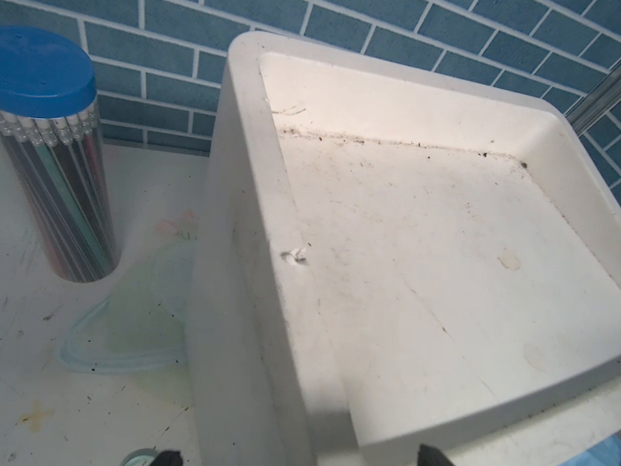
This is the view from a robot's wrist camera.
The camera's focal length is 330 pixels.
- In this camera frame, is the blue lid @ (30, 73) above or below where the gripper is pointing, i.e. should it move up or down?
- up
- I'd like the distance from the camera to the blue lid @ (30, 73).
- 20.2 cm
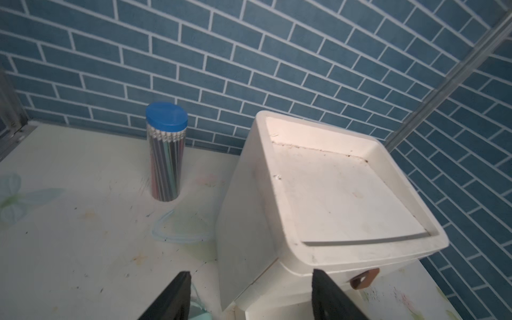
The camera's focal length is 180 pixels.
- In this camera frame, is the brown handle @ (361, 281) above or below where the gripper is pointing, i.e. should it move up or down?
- down
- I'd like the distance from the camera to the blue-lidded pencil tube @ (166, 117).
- 30.5 cm
